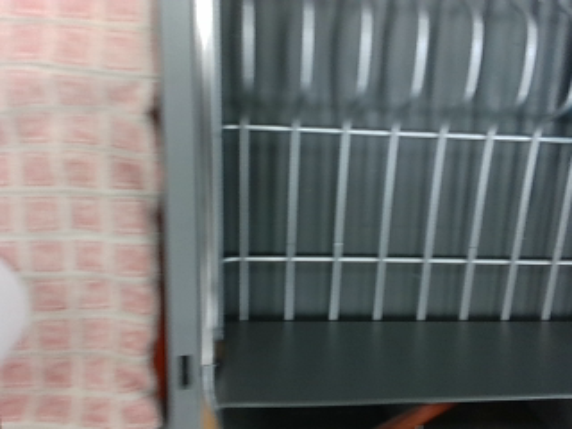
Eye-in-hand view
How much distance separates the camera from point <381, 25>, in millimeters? 334 mm
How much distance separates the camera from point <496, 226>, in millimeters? 375 mm
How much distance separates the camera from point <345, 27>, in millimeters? 332 mm
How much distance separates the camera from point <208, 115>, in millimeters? 248 mm
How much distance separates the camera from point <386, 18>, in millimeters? 334 mm
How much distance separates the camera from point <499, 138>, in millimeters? 358 mm
